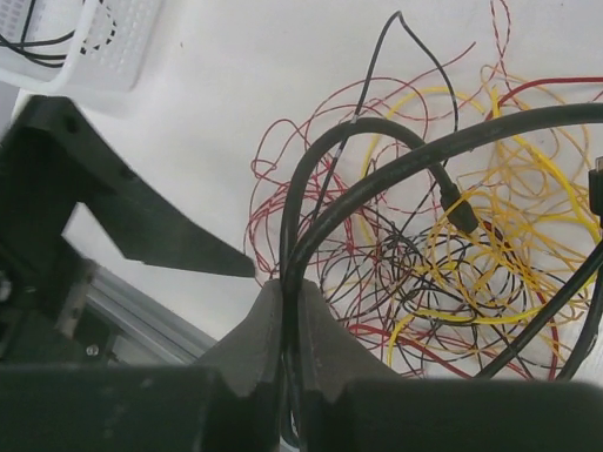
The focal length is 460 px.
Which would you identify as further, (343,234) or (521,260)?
(343,234)

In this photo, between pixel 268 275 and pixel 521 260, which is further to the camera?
pixel 268 275

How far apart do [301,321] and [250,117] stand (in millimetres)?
387

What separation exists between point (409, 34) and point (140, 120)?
314mm

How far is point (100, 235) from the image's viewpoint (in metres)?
0.537

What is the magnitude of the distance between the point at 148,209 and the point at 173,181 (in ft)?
0.934

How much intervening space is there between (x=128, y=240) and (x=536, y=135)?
29.9 cm

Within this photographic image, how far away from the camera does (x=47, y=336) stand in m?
0.182

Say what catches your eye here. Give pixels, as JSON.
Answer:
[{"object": "thicker black USB-ended cable", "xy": [506, 122]}]

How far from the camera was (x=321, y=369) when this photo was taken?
7.6 cm

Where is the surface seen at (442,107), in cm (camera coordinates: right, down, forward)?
(11.7, -9.9, 38.0)

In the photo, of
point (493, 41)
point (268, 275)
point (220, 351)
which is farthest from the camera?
point (268, 275)

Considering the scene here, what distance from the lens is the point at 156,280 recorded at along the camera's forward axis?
1.605 feet

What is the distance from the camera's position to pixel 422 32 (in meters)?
0.399

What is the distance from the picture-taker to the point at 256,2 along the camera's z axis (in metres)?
0.481

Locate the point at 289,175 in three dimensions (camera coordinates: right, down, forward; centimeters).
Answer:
(-1.1, -4.8, 43.4)

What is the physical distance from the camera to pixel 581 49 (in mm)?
345

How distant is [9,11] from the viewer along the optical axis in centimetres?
65.5
